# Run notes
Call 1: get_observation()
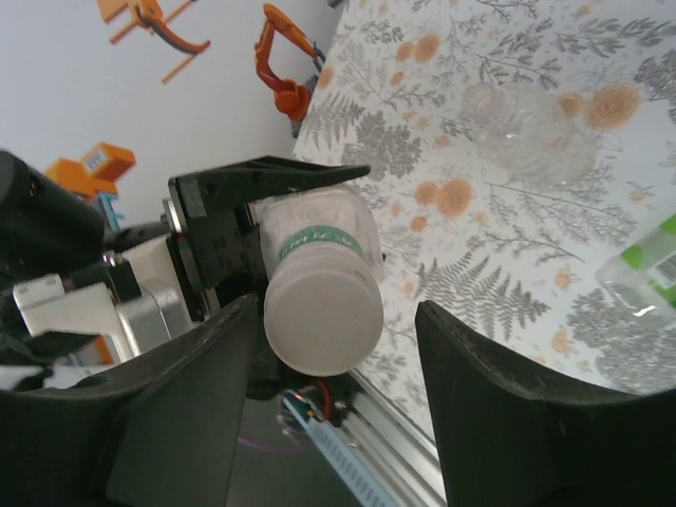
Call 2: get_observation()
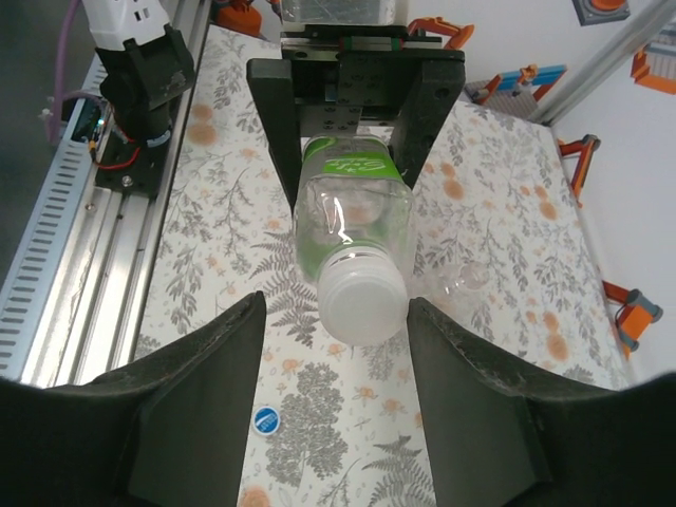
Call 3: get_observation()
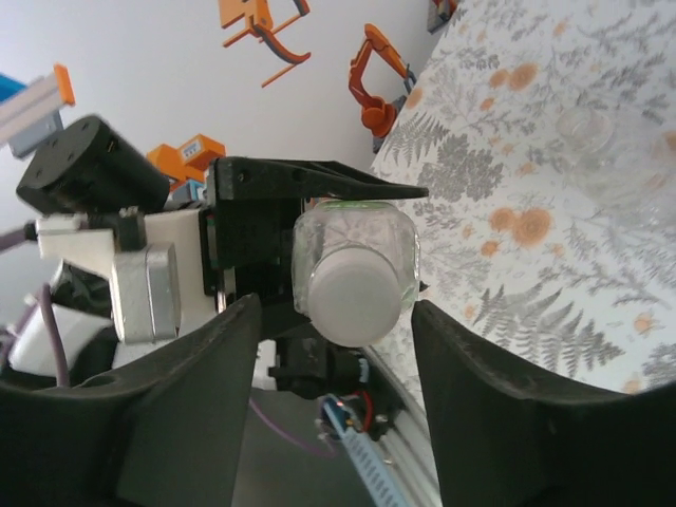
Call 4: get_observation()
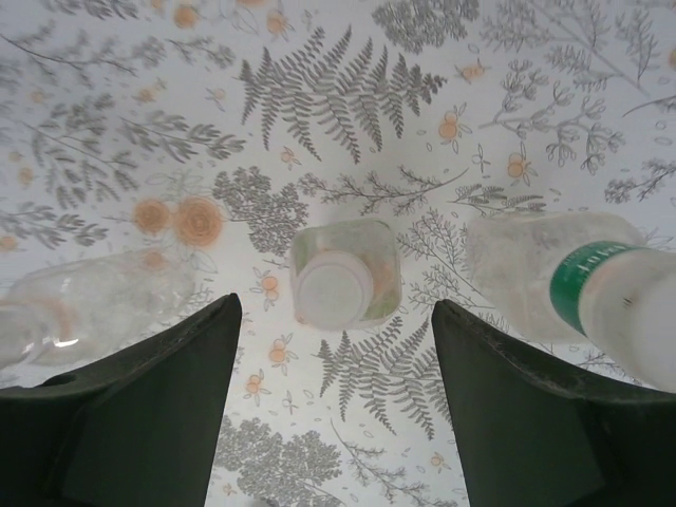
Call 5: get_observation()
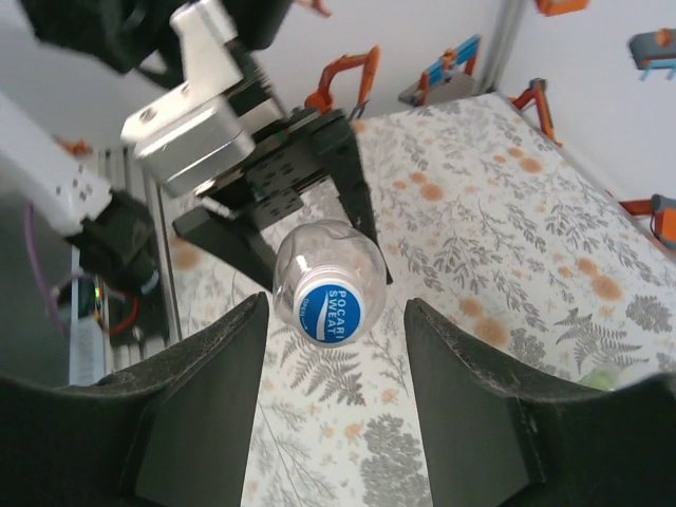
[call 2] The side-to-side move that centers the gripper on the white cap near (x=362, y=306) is 0.01 m right.
